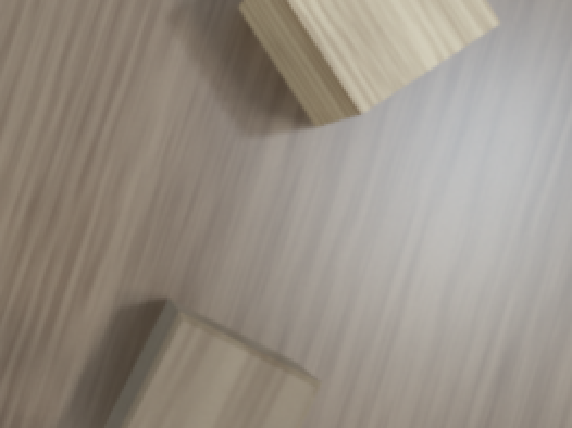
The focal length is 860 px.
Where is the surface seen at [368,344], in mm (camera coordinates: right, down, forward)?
(22, 36, 249)

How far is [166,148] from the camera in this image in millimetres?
235

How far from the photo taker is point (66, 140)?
0.749 ft

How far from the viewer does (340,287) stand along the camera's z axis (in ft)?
0.809

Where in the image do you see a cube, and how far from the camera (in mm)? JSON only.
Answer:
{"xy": [366, 7], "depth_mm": 205}

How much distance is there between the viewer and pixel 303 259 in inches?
9.61

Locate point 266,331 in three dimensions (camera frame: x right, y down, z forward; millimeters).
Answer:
(-6, 32, 242)

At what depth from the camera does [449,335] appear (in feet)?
0.833

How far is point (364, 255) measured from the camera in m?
0.248

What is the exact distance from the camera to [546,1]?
259 millimetres

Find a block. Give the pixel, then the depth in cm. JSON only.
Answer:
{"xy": [205, 422], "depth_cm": 20.9}

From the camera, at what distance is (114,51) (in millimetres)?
231
